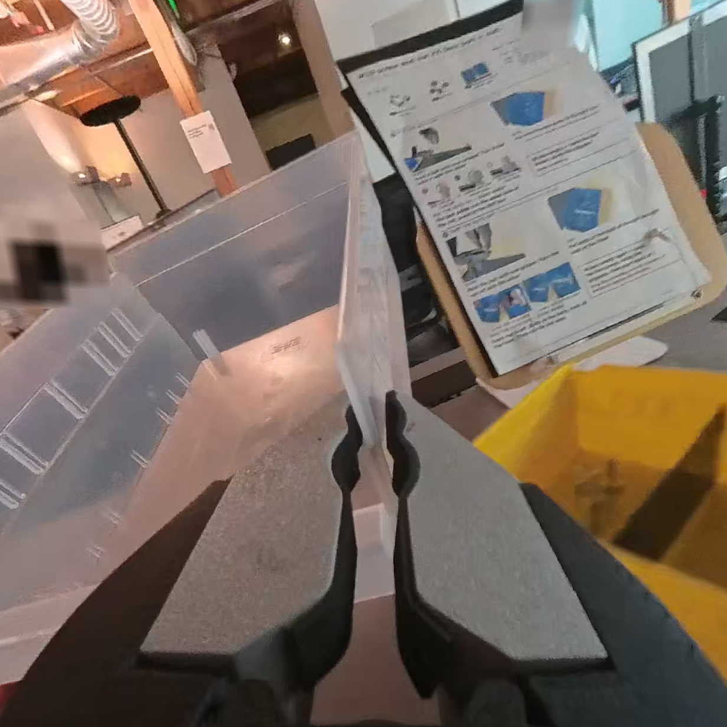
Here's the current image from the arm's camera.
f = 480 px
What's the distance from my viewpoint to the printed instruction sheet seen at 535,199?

approx. 0.592 meters

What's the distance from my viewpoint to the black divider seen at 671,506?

approx. 0.399 meters

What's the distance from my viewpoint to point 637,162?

approx. 0.604 meters

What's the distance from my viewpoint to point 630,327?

approx. 0.539 meters

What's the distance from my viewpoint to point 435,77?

approx. 0.662 meters

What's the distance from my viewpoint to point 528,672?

approx. 0.056 meters

